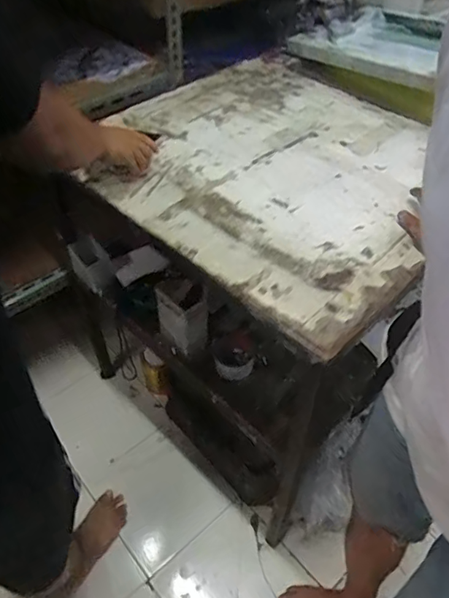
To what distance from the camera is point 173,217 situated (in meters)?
0.81

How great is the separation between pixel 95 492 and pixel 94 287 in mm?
556

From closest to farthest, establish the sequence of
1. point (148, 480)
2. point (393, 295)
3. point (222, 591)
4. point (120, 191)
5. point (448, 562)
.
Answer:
point (448, 562) → point (393, 295) → point (120, 191) → point (222, 591) → point (148, 480)

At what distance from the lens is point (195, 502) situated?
126.3 cm

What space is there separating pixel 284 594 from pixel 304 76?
1.22m

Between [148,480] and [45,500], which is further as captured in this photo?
[148,480]

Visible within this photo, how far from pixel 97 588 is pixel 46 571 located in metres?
0.32

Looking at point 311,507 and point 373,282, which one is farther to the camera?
point 311,507

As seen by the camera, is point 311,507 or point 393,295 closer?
point 393,295

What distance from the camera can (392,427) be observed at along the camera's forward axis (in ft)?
1.97

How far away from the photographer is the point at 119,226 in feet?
3.61

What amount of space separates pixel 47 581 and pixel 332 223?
0.81m

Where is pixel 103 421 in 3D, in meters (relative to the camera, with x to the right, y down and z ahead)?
(-0.346, 0.353, 1.389)

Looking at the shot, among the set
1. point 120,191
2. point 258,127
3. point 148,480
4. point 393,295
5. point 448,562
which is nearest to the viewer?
point 448,562

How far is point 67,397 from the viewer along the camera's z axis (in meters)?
1.40

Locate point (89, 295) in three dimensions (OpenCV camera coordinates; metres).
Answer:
(-0.364, -0.011, 1.303)

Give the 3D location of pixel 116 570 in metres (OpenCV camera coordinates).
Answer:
(-0.256, 0.648, 1.149)

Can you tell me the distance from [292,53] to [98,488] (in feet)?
4.07

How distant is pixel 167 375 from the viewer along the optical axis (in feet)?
4.10

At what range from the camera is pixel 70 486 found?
35.24 inches

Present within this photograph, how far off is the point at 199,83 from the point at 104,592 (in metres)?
1.20

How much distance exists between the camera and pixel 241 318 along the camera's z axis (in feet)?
3.36

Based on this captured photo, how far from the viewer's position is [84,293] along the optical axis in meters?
1.29
